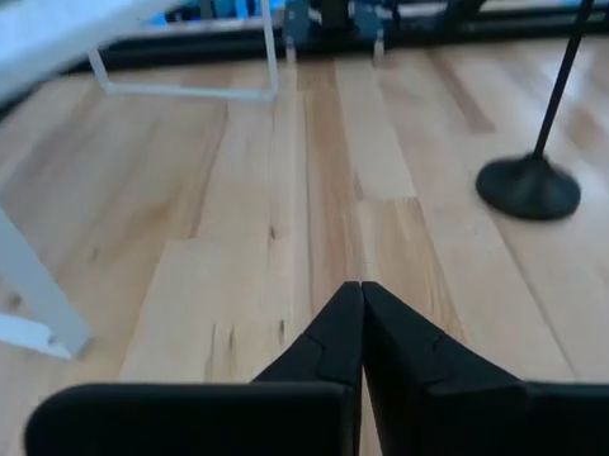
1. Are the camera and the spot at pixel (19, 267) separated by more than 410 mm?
Nope.
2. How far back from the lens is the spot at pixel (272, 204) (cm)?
30.0 cm from the camera.
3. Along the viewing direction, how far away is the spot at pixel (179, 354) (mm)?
Estimated at 214 mm.
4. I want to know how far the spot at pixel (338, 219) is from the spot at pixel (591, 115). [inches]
Close to 10.3 in.
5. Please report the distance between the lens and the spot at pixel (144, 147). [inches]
I'd estimate 14.9 in.
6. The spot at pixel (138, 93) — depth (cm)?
The camera is 47.4 cm from the spot at pixel (138, 93).
